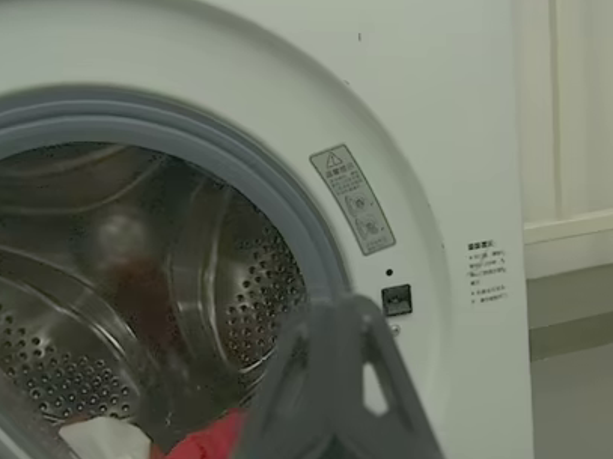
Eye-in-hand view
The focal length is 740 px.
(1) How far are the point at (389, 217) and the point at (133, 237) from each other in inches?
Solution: 15.0 inches
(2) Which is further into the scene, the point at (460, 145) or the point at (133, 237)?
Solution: the point at (133, 237)
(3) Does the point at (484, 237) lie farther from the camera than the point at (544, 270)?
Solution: no
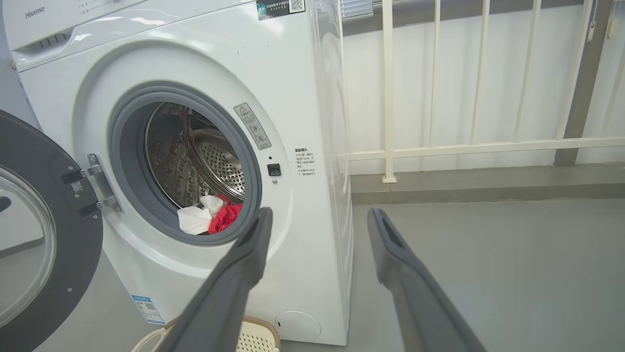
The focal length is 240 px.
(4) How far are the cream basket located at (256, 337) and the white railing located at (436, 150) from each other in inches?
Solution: 38.9 inches
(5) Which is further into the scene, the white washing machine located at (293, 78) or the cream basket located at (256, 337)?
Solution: the cream basket
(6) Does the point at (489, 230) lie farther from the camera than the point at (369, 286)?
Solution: yes
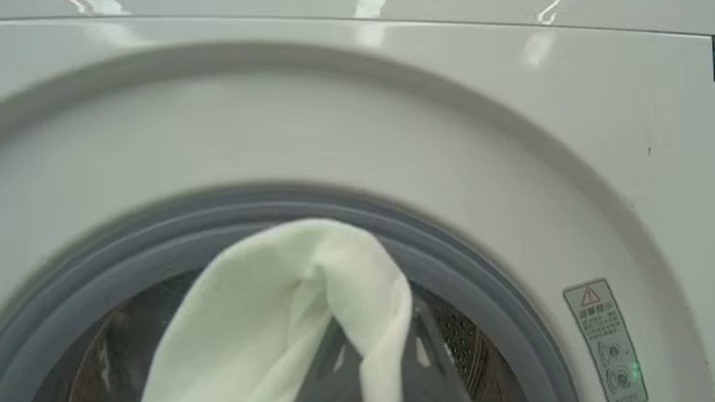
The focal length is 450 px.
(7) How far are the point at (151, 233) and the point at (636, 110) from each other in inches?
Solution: 9.0 inches
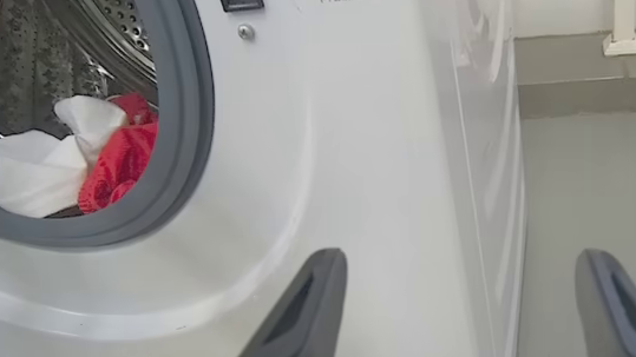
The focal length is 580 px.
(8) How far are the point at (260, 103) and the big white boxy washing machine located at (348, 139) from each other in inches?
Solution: 2.3 inches
